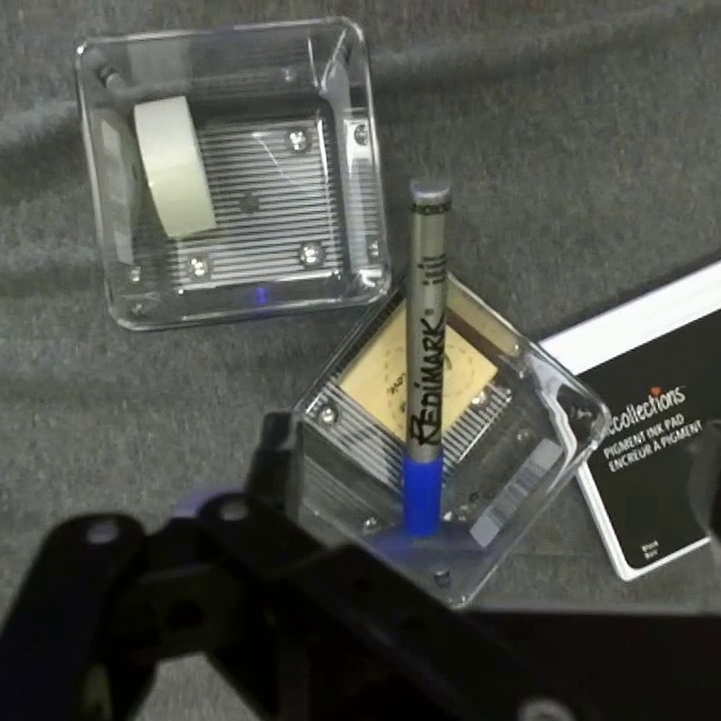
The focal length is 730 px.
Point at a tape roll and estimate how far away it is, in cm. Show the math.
Location: (161, 116)
Endpoints: (157, 100), (190, 233)
Apparent size = sqrt((190 - 157)**2 + (233 - 100)**2) = 137 px
Physical size ~ 5.2 cm
Depth = focal length * physical size / apparent size = 730 * 5.2 / 137 = 27.7 cm
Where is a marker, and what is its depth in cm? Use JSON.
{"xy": [433, 198], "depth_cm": 23.6}
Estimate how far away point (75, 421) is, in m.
0.338
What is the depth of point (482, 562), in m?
0.343
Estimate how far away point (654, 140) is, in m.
0.352
